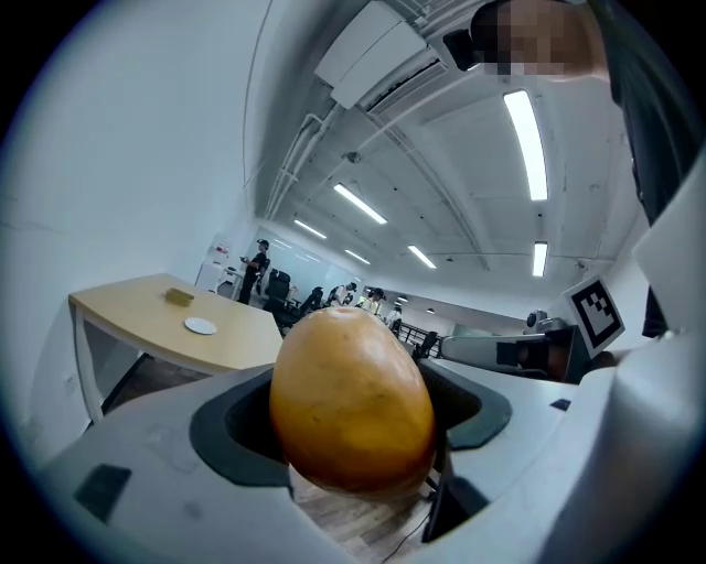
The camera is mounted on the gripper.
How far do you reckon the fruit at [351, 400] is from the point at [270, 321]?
1.32 m
